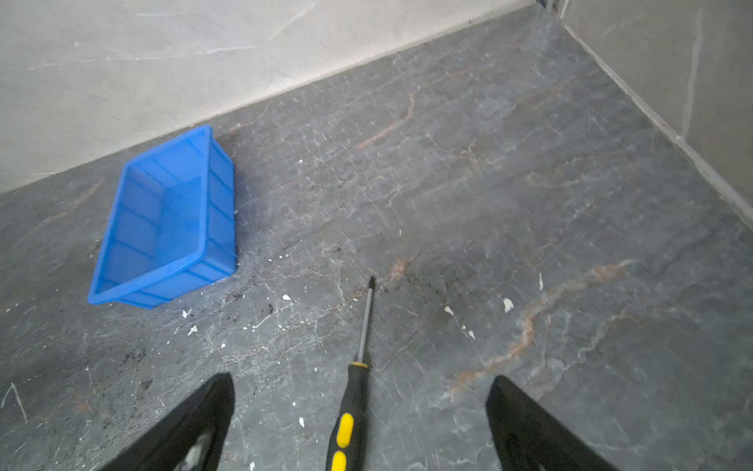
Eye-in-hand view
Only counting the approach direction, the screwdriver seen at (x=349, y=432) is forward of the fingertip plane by 4.9 centimeters.
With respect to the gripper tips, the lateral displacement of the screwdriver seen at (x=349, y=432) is 0.9 centimeters left.
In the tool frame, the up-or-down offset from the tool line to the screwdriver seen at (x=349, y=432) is 12.0 centimeters down.
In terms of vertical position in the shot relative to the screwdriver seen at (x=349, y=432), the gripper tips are further up.
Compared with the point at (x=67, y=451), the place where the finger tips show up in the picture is higher.
